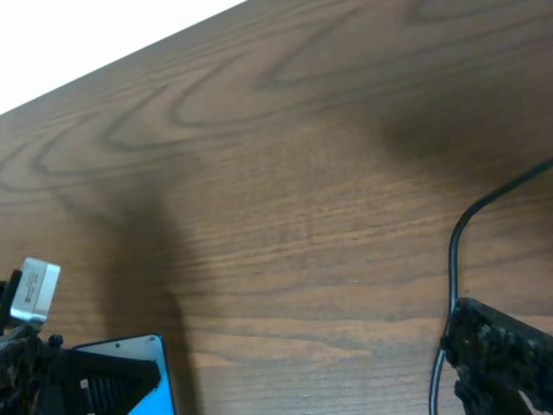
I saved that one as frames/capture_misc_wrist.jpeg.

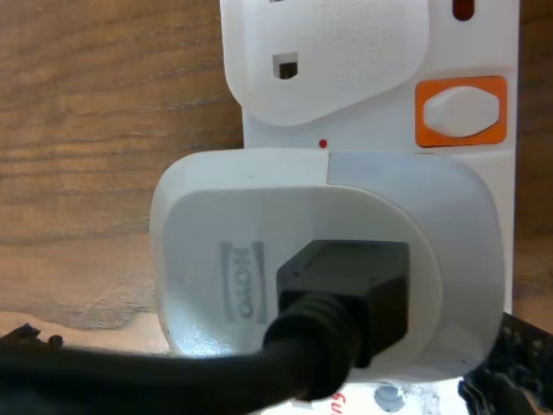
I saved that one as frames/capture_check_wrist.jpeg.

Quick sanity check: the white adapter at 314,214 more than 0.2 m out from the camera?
no
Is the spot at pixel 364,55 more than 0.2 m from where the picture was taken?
no
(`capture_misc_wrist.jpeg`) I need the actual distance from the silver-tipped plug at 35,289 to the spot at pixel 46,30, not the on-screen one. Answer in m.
0.307 m
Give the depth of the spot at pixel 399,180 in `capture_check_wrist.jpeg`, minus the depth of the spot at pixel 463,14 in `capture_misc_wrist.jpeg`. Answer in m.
-0.260 m
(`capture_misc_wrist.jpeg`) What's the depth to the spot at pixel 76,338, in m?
0.380 m
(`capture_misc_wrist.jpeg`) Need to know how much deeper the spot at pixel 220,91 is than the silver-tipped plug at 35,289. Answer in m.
0.151 m
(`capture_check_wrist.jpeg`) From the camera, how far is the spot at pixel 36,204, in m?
0.154 m
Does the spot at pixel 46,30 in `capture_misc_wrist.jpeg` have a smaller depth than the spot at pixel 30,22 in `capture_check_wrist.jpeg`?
no
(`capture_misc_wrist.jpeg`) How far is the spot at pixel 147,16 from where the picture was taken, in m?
0.413 m
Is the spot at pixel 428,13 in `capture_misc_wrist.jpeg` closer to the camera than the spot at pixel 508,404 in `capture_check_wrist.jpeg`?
no
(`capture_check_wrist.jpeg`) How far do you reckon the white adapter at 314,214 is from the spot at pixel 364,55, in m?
0.044 m
